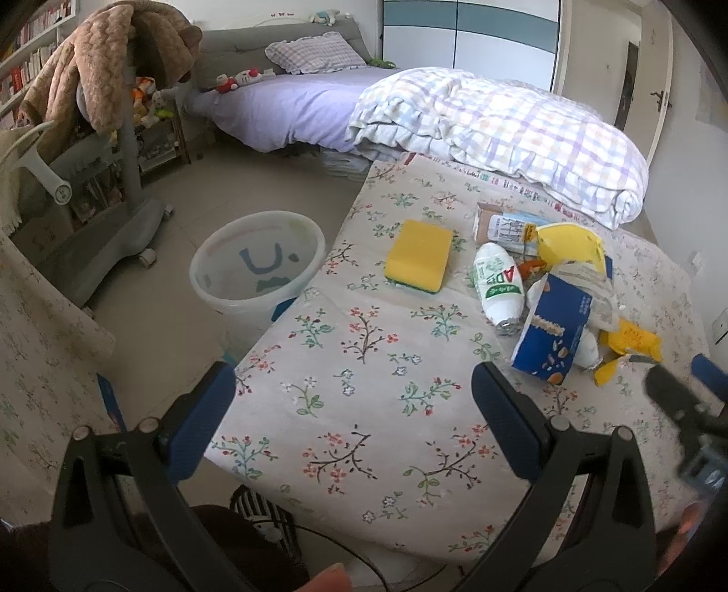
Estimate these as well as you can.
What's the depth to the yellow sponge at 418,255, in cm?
27.9 cm
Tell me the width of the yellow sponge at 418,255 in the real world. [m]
0.058 m
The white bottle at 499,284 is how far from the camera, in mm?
263 mm
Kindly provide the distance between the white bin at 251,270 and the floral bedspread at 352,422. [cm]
33.8 cm
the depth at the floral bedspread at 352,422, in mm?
198 mm
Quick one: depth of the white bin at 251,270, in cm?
45.6 cm
